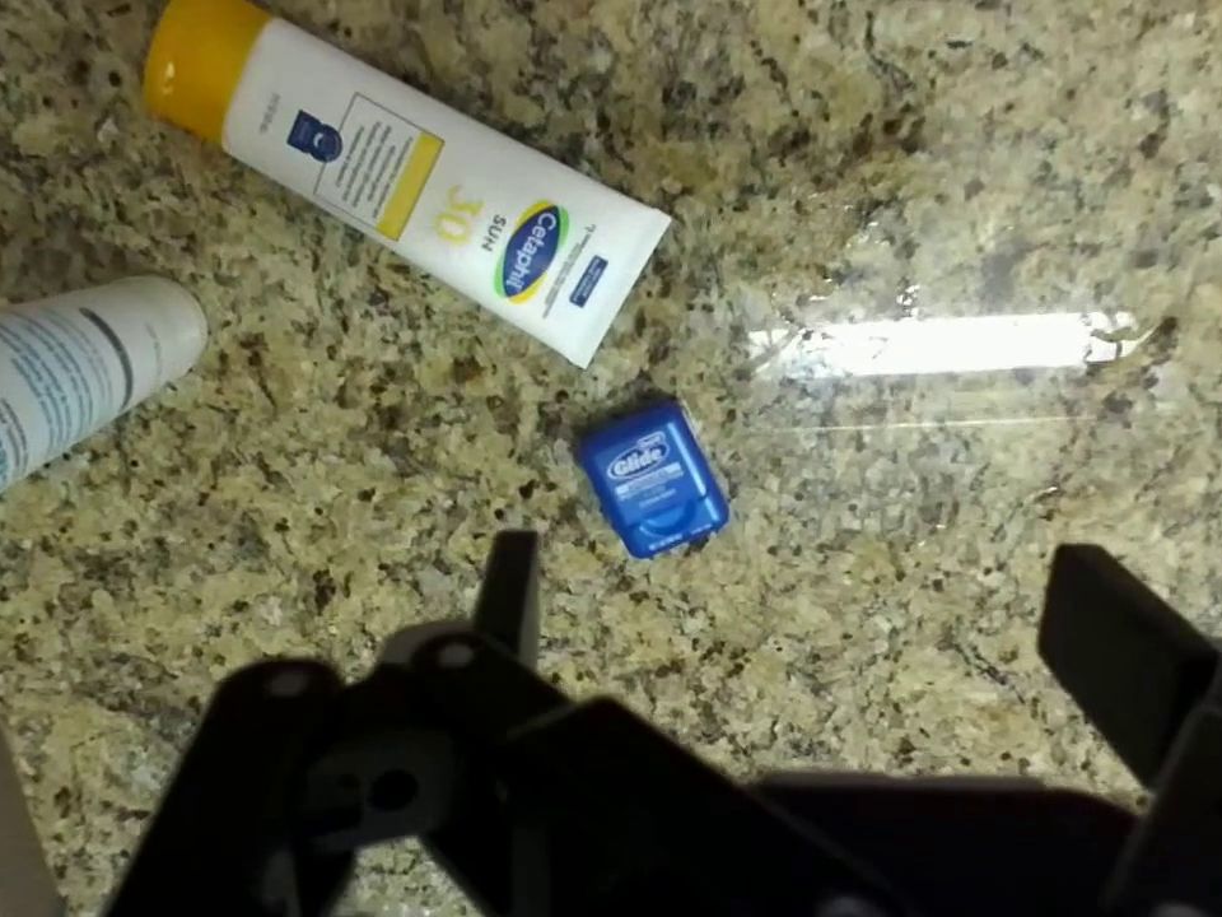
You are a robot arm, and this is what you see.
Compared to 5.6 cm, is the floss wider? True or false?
False.
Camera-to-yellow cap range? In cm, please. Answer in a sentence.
The picture puts the yellow cap at a depth of 27.9 cm.
